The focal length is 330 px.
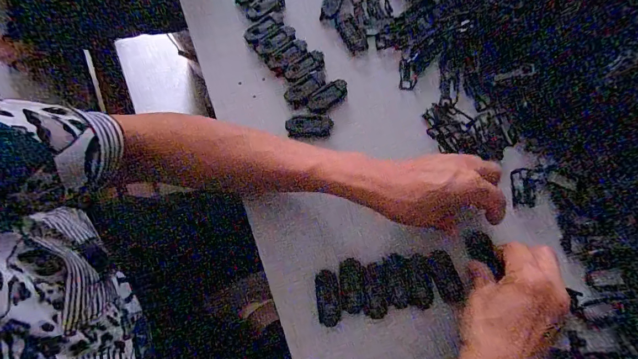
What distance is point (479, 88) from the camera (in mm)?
367

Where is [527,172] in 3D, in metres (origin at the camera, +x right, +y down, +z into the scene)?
(0.223, -0.007, 0.353)

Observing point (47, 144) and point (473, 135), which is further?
point (473, 135)

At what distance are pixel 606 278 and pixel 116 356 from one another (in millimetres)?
450

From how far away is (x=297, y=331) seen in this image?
0.323 meters

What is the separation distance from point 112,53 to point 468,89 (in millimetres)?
702

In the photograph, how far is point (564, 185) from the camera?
0.348 m

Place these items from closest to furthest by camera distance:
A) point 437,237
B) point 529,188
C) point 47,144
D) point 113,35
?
1. point 47,144
2. point 437,237
3. point 529,188
4. point 113,35

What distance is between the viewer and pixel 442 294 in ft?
1.027

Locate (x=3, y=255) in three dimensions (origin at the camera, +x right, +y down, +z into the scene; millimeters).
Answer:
(-199, 48, 209)

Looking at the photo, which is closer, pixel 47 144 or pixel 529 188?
pixel 47 144

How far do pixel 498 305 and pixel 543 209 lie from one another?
0.147 metres

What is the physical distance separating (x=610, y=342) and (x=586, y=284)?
0.180ft

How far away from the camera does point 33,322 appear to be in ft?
0.680

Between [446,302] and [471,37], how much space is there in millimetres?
289

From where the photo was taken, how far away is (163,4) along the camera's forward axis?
0.588m

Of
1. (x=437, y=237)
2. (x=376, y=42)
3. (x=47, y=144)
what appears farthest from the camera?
(x=376, y=42)

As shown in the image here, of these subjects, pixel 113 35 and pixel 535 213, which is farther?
pixel 113 35

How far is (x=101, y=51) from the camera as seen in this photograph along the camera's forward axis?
682 mm

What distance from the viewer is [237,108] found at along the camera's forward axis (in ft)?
1.221

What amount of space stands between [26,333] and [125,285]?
8.2 centimetres

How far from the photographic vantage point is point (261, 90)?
14.81 inches

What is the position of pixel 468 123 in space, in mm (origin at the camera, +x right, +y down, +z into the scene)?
(166, -62, 368)
